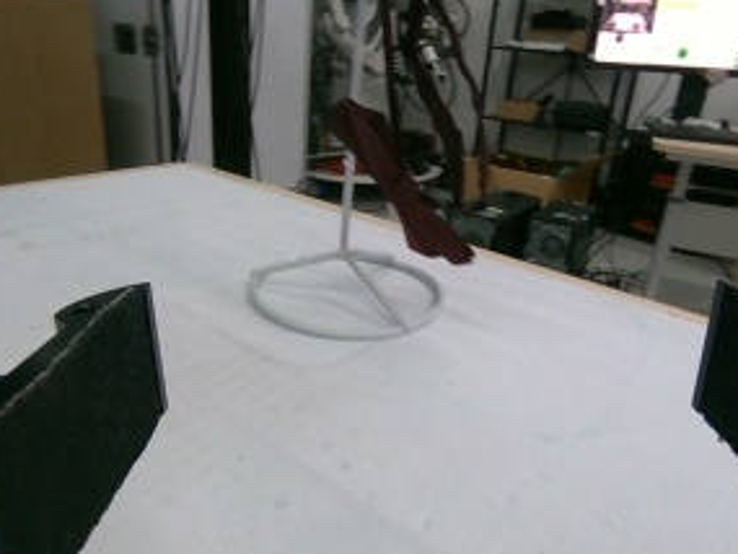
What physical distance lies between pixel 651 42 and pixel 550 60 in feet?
5.55

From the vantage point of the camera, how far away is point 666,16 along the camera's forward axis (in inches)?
60.51

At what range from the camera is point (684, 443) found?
271 mm

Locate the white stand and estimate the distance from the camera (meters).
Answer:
(348, 288), 0.415 meters

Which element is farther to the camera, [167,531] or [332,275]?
[332,275]

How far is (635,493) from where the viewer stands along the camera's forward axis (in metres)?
0.24

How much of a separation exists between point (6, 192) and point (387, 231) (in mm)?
396

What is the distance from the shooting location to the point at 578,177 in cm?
259.9

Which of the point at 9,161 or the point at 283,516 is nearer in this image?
the point at 283,516

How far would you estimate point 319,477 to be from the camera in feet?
0.78

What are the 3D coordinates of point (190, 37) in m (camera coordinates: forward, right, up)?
(1.471, -0.468, 0.627)

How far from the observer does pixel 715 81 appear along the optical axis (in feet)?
5.06

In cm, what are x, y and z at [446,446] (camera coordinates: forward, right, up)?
(26.0, 3.6, -7.9)

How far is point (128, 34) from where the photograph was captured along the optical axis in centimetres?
215.0

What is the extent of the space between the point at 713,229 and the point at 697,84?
419 millimetres

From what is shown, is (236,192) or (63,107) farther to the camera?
(63,107)

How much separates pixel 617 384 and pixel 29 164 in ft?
6.67

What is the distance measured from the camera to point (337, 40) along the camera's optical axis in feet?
9.34
